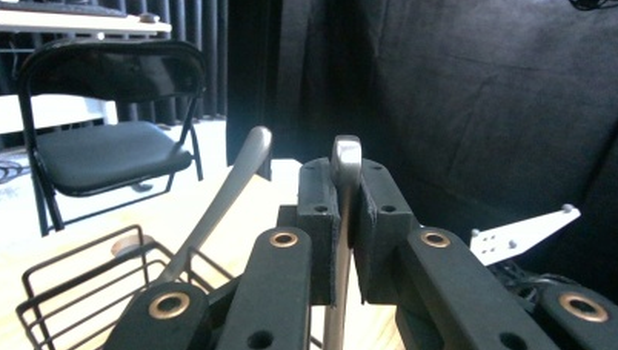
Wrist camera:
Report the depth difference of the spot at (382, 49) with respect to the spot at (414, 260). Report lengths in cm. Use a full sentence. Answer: The depth of the spot at (382, 49) exceeds that of the spot at (414, 260) by 114.9 centimeters.
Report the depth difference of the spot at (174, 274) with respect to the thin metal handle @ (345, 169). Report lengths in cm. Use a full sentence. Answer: The depth of the spot at (174, 274) exceeds that of the thin metal handle @ (345, 169) by 11.3 centimeters.
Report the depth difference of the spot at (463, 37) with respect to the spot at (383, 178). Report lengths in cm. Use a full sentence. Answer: The depth of the spot at (463, 37) exceeds that of the spot at (383, 178) by 94.4 centimeters.
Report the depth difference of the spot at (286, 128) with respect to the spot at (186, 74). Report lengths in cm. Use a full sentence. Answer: The depth of the spot at (286, 128) exceeds that of the spot at (186, 74) by 65.5 centimeters.
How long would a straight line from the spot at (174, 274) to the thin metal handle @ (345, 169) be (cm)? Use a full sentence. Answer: The direct distance between the spot at (174, 274) and the thin metal handle @ (345, 169) works out to 15.9 centimeters.
